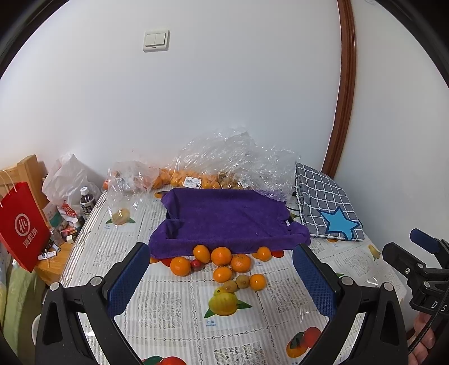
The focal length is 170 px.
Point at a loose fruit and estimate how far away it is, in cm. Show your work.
Pixel: (224, 262)
Opposite edges: (210, 256), (231, 256)
Span in the image = 231 - 210 = 21 px
Physical span ≈ 4.2 cm
Distance from the camera = focal length · physical span / span in the image = 170 · 4.2 / 21 = 34.0 cm
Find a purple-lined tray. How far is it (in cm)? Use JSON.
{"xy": [227, 216], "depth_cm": 47.7}
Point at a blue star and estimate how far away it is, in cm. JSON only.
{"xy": [341, 223], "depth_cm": 45.5}
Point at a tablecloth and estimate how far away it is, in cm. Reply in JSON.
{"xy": [174, 306], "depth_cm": 25.0}
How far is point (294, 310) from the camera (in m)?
0.253
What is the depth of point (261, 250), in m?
0.361
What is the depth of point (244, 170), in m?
0.580
